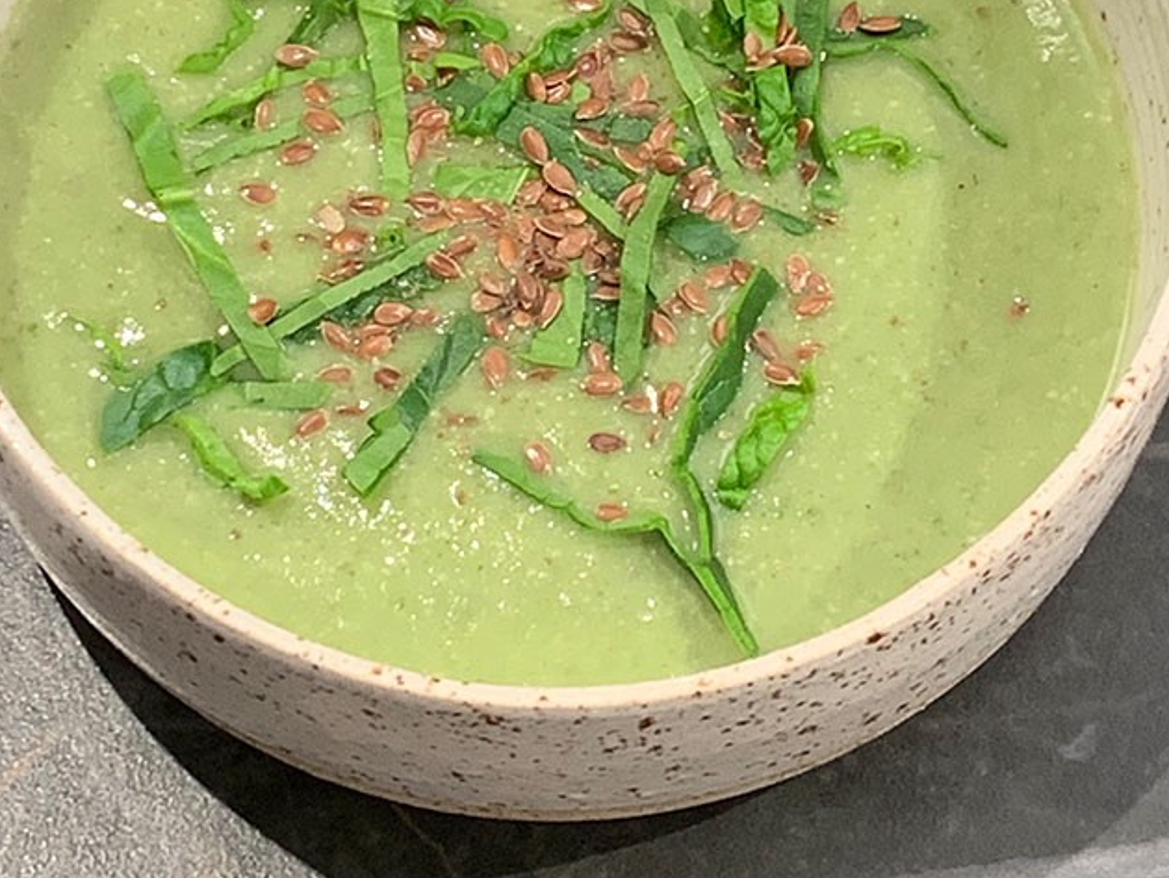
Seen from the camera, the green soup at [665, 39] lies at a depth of 494 mm.
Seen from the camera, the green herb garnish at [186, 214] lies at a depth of 481 mm.
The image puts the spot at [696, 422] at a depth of 466 mm.
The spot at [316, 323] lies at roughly 475 mm from the camera.
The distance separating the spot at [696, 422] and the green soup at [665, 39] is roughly 53 mm.
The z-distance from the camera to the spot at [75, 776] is 493 mm.
